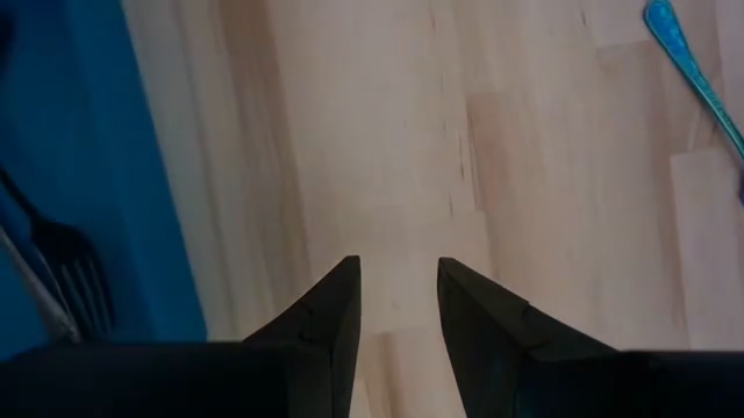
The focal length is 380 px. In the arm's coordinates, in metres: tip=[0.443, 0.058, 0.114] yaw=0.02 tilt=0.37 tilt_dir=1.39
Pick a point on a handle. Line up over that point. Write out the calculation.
Handle: at (659, 16)
Going straight down, the gripper lands at: (376, 247)
Offset right in the image ~ 0.188 m
Offset up in the image ~ 0.150 m
Image right, in the arm's axes = (cos(yaw), sin(yaw)) = (cos(0.02), sin(0.02)) = (1.000, 0.020)
Image up, in the arm's axes = (-sin(yaw), cos(yaw)) = (-0.020, 1.000)
Move = offset right * image right + offset up * image up = 0.188 * (1.000, 0.020) + 0.150 * (-0.020, 1.000) = (0.185, 0.154) m
New position = tip + move = (0.443, 0.058) + (0.185, 0.154) = (0.628, 0.212) m
Distance to move = sqrt(0.185**2 + 0.154**2) = 0.241 m
Already lined up (within 0.02 m)? 0.241 >= 0.02, so no
